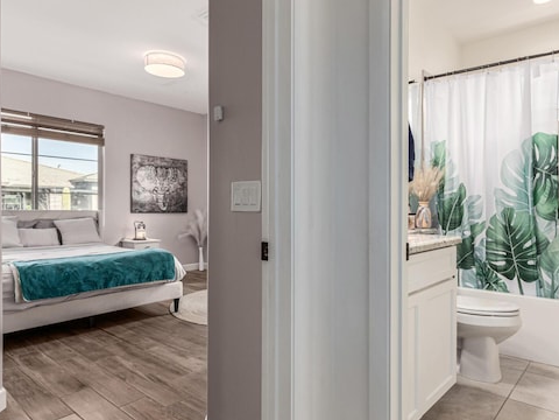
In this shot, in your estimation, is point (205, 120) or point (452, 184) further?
point (205, 120)

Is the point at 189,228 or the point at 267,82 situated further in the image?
the point at 189,228

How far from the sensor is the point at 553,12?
3.03 metres

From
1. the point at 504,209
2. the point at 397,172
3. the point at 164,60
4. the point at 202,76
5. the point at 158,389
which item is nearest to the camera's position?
the point at 397,172

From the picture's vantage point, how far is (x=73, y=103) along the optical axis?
5215mm

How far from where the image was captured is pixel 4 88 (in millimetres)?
4635

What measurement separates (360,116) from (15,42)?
420 cm

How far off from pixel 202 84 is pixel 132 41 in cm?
134

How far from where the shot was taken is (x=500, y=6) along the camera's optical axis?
297cm

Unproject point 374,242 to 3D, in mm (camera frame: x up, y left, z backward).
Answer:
(-106, -315, -1181)

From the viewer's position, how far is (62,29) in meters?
3.62

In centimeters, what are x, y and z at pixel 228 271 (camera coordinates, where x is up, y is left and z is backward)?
(-26, 21, -155)

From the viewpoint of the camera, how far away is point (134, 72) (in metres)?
4.69

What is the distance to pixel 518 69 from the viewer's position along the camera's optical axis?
264 centimetres

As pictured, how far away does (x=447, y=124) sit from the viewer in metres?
2.95

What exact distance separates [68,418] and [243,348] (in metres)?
1.14

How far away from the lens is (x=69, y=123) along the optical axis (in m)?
5.18

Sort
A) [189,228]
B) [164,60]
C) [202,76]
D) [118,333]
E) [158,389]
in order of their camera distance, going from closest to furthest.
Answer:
[158,389], [118,333], [164,60], [202,76], [189,228]

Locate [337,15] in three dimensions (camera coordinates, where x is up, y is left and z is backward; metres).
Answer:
(0.67, -0.20, -1.26)

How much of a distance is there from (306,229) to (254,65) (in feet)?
2.27

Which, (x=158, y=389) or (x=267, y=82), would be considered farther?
(x=158, y=389)

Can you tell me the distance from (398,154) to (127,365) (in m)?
2.35

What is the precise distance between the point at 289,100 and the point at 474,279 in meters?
2.39
